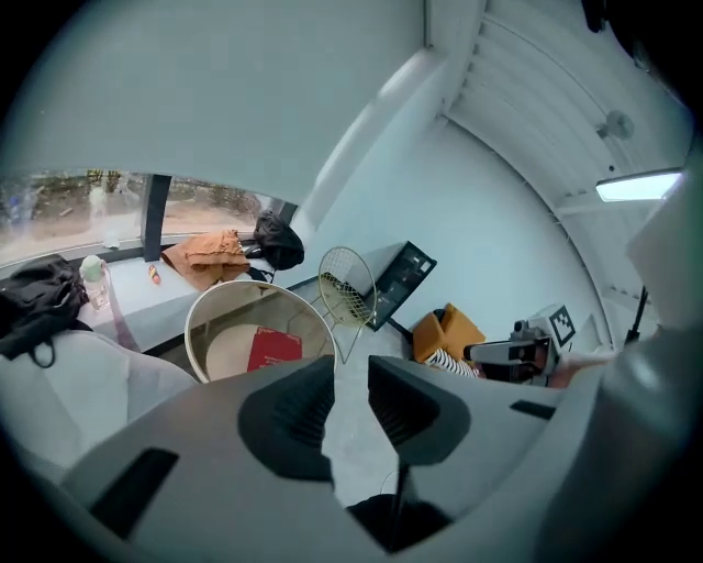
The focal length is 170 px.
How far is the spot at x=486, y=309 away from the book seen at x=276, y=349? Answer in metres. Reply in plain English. My estimate is 2.5 meters.
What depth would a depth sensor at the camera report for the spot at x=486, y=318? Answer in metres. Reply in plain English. The spot at x=486, y=318 sits about 1.9 meters away.
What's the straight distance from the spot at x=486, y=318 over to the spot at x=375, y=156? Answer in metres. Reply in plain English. roughly 2.4 meters
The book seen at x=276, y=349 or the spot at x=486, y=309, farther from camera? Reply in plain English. The farther one is the spot at x=486, y=309.
